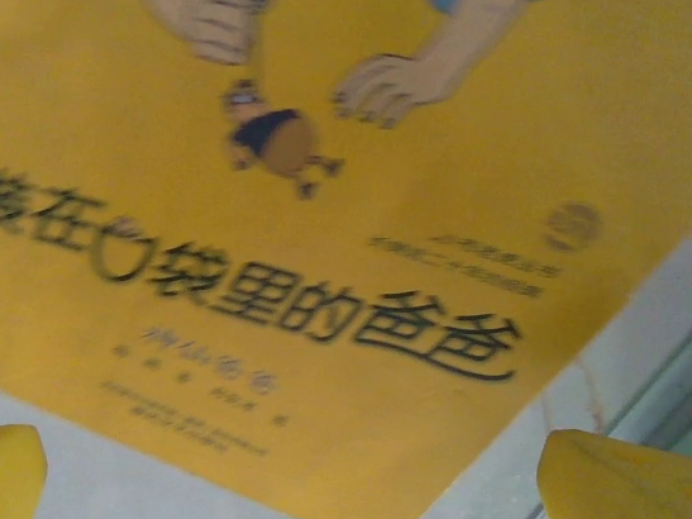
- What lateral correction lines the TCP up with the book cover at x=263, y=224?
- Something like 6 mm to the left.
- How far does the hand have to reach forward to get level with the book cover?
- About 25 mm.
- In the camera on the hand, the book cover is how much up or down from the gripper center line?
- Approximately 36 mm up.
